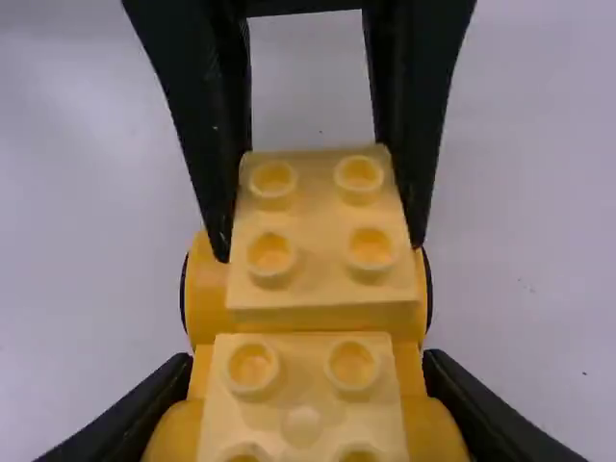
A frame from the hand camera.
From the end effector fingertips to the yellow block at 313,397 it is 3.8 cm.
